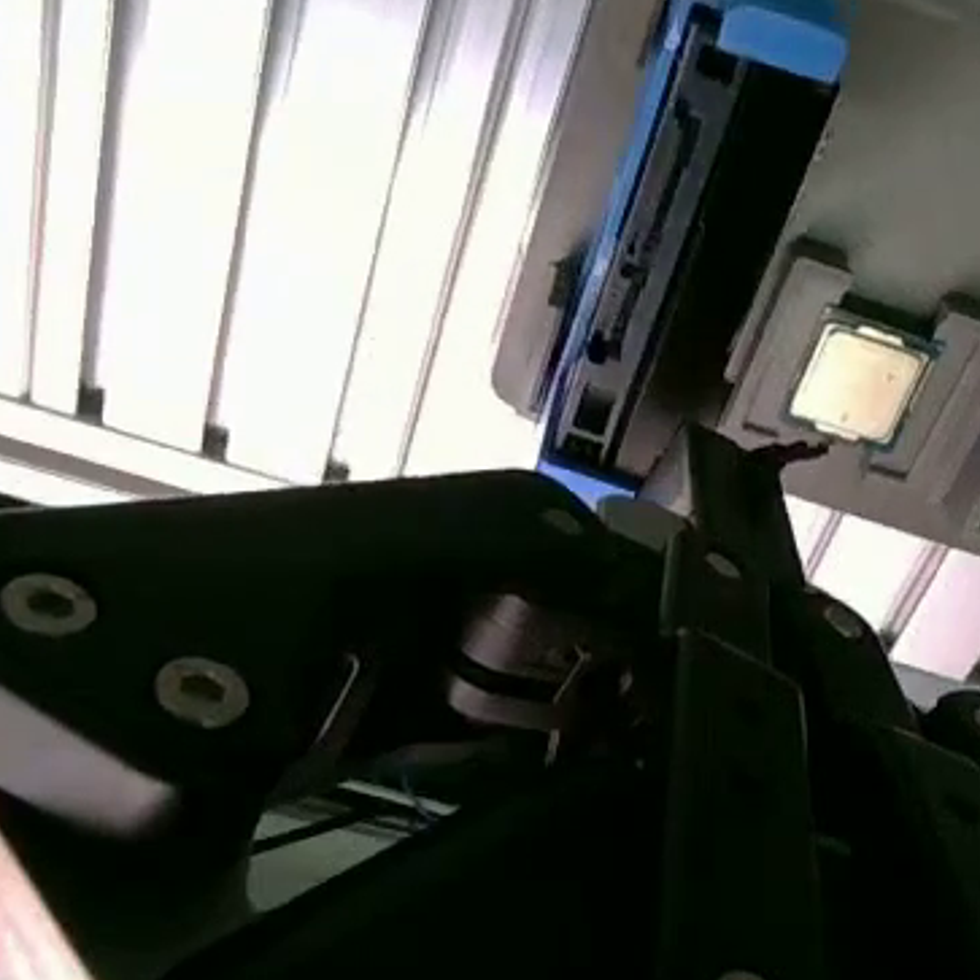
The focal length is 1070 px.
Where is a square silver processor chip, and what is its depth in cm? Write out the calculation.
Location: (854, 395)
Endpoints: (836, 435), (881, 331)
Size in pixels = sqrt((881 - 836)^2 + (435 - 331)^2) = 113 px
True size ≈ 3.3 cm
Depth = focal length * true size / size in pixels = 1070 * 3.3 / 113 = 31.2 cm
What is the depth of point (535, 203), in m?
0.303
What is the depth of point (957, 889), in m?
0.084
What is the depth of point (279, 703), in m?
0.077
